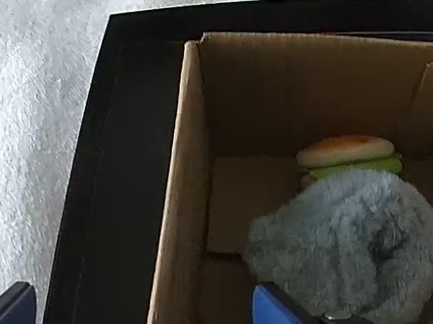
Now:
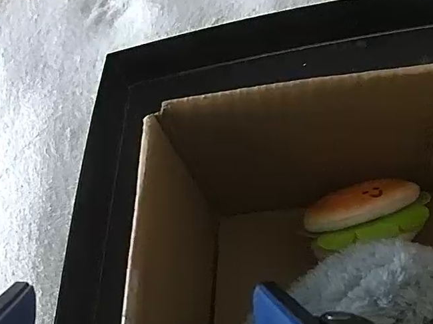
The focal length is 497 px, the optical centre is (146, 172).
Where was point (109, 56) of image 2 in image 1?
[111, 17]
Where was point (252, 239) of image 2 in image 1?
[244, 182]
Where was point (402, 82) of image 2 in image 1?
[396, 52]
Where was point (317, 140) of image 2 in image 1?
[318, 94]
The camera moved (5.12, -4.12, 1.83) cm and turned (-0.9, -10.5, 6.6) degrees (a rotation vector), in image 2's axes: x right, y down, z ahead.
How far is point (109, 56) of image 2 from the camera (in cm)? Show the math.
Same point in image 1: (111, 17)
Lens distortion: too large to triangulate
Depth: about 33.0 cm
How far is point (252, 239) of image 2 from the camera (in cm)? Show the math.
Same point in image 1: (244, 182)
Lens distortion: small
Corrected for the turn = (244, 182) rotated by (0.9, 10.5, -6.6) degrees = (343, 157)
Parallax in x = 343 - 252 = 91 px
Pixels from centre = 343 - 146 = 197 px
Depth = (focal length * move right - pixels from centre * move ahead) / parallax = (497 * 5.12 - 197 * 1.83) / 91 = (2544.64 - 360.51) / 91 = 2184.13 / 91 = 24.0 cm
